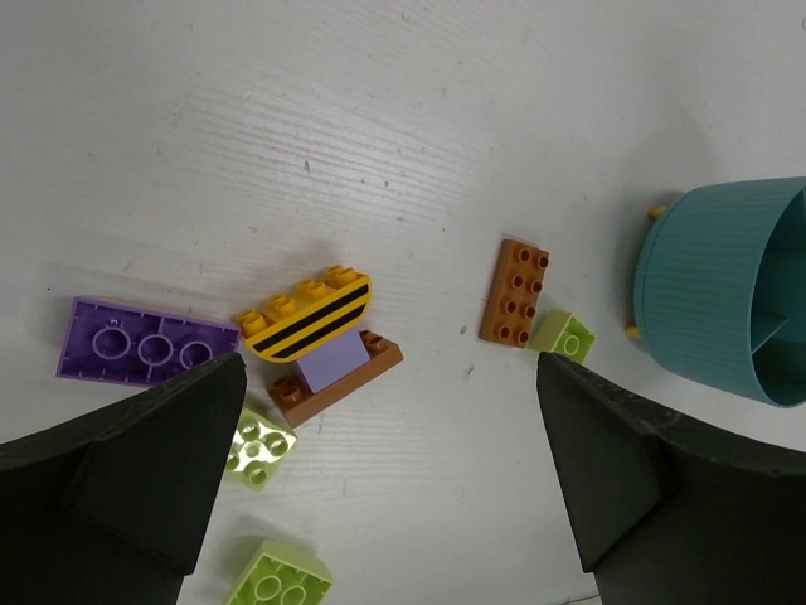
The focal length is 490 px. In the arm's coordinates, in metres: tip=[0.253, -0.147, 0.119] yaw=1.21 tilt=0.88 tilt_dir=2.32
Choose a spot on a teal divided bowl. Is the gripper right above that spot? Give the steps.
Teal divided bowl: at (720, 271)
Going straight down, the gripper lands at: (307, 326)
Offset right in the image ≈ 0.232 m
Offset up in the image ≈ 0.020 m
Image right, in the arm's axes = (cos(yaw), sin(yaw)) = (cos(1.21), sin(1.21)) = (0.353, 0.936)
Image up, in the arm's axes = (-sin(yaw), cos(yaw)) = (-0.936, 0.353)
Move = offset right × image right + offset up × image up = 0.232 × (0.353, 0.936) + 0.020 × (-0.936, 0.353) = (0.063, 0.224) m
Target = tip + move = (0.253, -0.147) + (0.063, 0.224) = (0.316, 0.077) m
Length of the move = √(0.063² + 0.224²) = 0.233 m
Lined up (within 0.02 m)? 0.233 ≥ 0.02, so no
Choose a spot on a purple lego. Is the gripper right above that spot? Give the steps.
Purple lego: at (343, 353)
Going straight down, the gripper lands at: (307, 326)
Offset right in the image ≈ 0.017 m
Offset up in the image ≈ -0.014 m
Image right, in the arm's axes = (cos(yaw), sin(yaw)) = (cos(1.21), sin(1.21)) = (0.353, 0.936)
Image up, in the arm's axes = (-sin(yaw), cos(yaw)) = (-0.936, 0.353)
Move = offset right × image right + offset up × image up = 0.017 × (0.353, 0.936) + (-0.014) × (-0.936, 0.353) = (0.019, 0.011) m
Target = tip + move = (0.253, -0.147) + (0.019, 0.011) = (0.272, -0.136) m
Length of the move = √(0.019² + 0.011²) = 0.022 m
Lined up (within 0.02 m)? 0.022 ≥ 0.02, so no
